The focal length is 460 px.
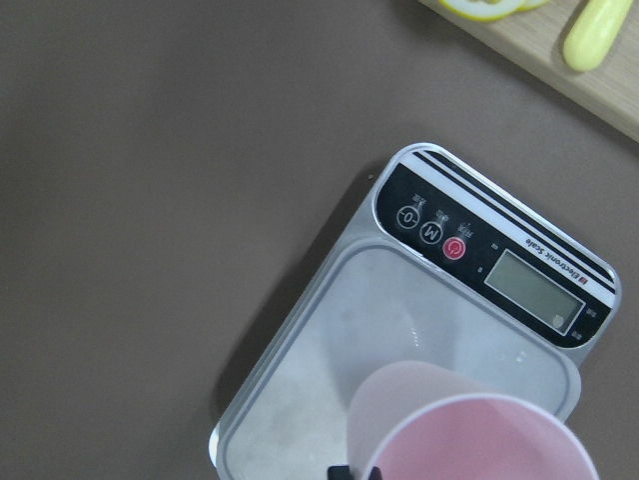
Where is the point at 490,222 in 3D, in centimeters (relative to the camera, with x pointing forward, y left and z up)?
(24.0, -8.8, 1.0)

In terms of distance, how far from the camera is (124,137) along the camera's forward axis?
0.25 metres

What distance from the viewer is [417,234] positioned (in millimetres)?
238

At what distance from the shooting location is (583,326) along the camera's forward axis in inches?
9.78

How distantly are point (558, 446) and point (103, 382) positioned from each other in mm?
234

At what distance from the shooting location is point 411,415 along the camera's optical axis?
0.17 m

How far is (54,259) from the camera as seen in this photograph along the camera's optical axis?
0.25m

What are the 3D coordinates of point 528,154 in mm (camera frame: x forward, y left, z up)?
(259, -116, 49)

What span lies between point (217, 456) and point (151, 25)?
222 millimetres

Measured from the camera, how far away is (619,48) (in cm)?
24.0

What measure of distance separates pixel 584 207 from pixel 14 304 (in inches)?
12.63

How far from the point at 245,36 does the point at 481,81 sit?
0.426 ft

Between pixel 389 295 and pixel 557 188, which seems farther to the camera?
pixel 557 188

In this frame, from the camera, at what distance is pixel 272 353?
0.23 m

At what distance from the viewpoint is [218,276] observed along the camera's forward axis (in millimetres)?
256

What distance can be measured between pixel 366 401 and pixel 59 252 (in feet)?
0.59

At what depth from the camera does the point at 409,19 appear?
24.8 centimetres

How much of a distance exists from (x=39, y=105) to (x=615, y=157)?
31.5 cm

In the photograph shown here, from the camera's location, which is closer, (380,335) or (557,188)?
(380,335)

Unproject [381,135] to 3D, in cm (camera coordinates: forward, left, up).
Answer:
(25.3, -3.4, 5.8)
